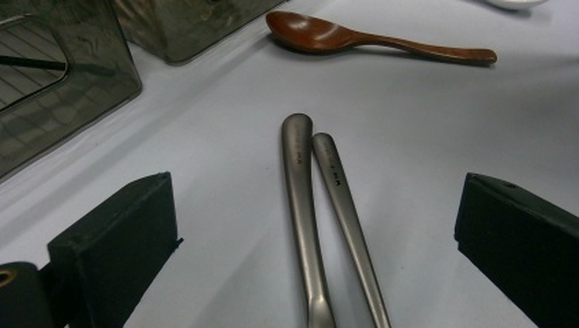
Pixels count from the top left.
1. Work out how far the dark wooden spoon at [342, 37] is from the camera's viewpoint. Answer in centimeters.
Around 22.1 cm.
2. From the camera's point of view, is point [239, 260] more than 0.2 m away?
no
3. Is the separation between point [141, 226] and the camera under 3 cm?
no
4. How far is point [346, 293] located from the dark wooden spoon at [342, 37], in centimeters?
Best guess: 17.9 cm.
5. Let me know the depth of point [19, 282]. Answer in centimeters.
It's about 4.9 cm away.
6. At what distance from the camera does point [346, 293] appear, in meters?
Approximately 0.124 m.
